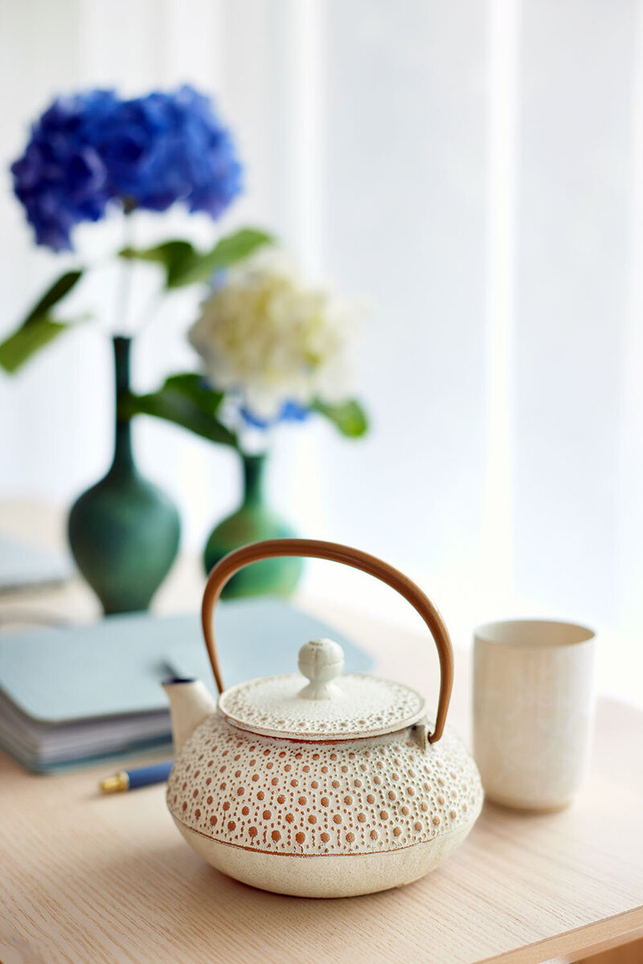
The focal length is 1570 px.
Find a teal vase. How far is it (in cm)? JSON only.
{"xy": [124, 520], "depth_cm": 127.3}
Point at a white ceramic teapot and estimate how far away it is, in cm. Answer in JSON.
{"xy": [318, 761], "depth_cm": 77.3}
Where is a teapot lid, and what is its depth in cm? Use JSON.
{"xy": [321, 700], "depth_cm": 80.5}
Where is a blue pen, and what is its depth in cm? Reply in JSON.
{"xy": [136, 778], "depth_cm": 93.7}
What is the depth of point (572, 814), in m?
0.890
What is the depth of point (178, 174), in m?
1.246
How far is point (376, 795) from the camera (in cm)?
76.8
